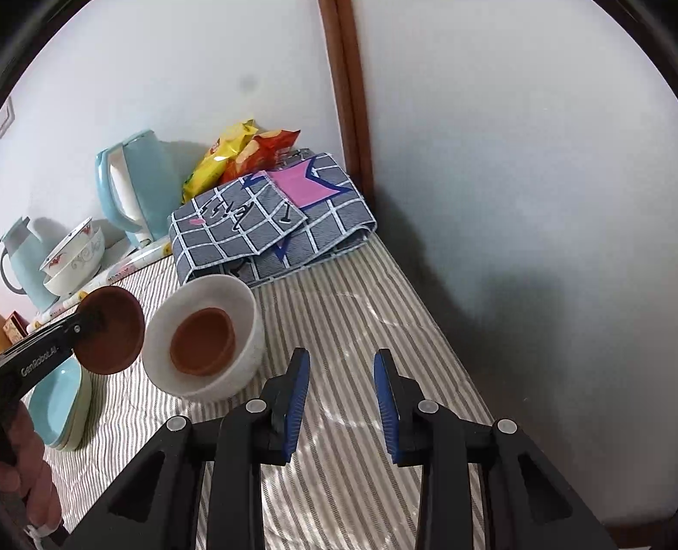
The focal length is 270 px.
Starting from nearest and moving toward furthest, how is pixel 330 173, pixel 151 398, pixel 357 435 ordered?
pixel 357 435, pixel 151 398, pixel 330 173

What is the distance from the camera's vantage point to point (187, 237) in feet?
0.98

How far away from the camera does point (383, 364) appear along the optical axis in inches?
3.83

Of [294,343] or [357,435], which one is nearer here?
[357,435]

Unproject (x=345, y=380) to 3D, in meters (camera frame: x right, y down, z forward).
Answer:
(0.005, 0.090, 0.214)

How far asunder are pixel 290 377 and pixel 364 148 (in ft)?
1.84

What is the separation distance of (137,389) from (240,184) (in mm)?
301

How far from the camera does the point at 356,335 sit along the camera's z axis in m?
0.24

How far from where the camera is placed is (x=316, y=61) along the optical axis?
16.58 inches

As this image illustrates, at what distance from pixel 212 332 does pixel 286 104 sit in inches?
19.00

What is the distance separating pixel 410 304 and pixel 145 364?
26.0 cm

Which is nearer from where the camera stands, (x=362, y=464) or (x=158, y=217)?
(x=362, y=464)

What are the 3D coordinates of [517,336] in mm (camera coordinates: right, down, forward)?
(227, 76, 276)

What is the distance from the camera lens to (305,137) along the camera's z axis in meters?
0.54

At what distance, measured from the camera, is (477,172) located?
0.863 ft

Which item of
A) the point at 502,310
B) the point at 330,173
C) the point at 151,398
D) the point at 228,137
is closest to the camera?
the point at 151,398

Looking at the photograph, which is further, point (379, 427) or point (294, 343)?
point (294, 343)

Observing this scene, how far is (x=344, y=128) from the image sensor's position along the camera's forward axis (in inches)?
20.70

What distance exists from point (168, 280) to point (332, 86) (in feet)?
1.63

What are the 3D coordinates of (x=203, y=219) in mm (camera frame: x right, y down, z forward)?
(-193, -81, 338)

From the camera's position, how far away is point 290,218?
0.33m

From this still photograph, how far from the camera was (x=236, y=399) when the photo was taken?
20.7 cm

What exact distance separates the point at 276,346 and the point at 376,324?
98 mm
